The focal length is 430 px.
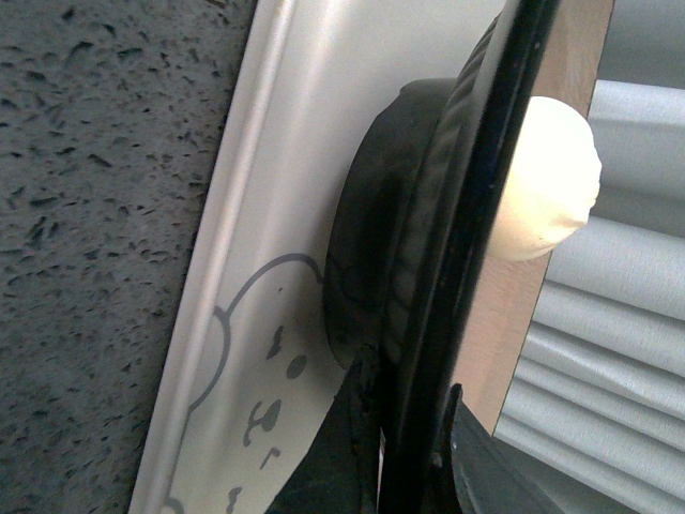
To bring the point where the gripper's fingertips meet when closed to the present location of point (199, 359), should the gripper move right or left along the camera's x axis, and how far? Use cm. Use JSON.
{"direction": "left", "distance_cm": 3.8}

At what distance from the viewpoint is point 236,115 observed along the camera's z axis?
0.082m

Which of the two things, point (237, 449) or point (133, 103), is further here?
point (237, 449)

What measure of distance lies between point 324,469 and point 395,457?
1.2 cm

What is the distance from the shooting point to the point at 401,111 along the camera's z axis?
0.107 meters

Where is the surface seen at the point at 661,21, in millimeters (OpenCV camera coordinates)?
(249, -187, 330)

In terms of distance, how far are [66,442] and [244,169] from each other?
61 mm

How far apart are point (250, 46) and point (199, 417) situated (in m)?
0.080

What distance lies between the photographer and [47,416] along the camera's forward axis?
0.073 m

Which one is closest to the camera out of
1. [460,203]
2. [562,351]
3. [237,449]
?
[460,203]

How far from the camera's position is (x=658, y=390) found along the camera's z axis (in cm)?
31.0

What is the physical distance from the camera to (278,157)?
8.9cm

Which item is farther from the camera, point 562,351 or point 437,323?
point 562,351

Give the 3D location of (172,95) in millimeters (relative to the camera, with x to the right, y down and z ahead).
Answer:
(-30, -29, 74)

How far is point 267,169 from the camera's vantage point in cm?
8.7

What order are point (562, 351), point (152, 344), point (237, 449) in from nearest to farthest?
point (152, 344), point (237, 449), point (562, 351)

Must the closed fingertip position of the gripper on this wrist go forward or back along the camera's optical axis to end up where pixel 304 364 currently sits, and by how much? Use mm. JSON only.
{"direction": "forward", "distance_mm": 26}

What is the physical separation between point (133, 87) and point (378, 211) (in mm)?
57

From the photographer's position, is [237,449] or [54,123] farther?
[237,449]

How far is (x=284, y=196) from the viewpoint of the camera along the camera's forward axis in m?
0.094

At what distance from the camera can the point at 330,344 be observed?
0.433ft

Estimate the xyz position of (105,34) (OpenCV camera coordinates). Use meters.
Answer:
(-0.035, -0.034, 0.062)

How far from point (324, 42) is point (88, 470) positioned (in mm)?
98

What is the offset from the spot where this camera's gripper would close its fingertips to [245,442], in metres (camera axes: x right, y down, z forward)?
(-0.034, 0.027, 0.016)

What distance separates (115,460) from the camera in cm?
8.7

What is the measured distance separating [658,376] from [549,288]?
0.098 metres

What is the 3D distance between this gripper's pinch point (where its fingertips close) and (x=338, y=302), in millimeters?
22
